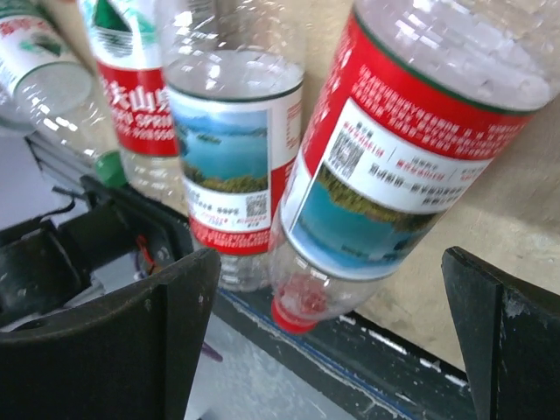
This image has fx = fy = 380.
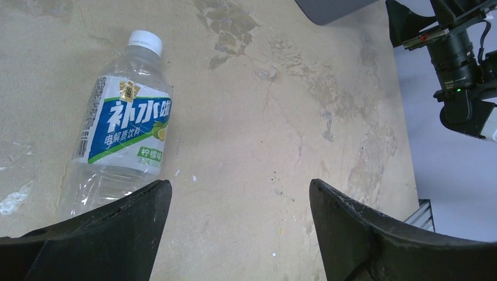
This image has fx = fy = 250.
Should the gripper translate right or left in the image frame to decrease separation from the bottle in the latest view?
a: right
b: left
b: left
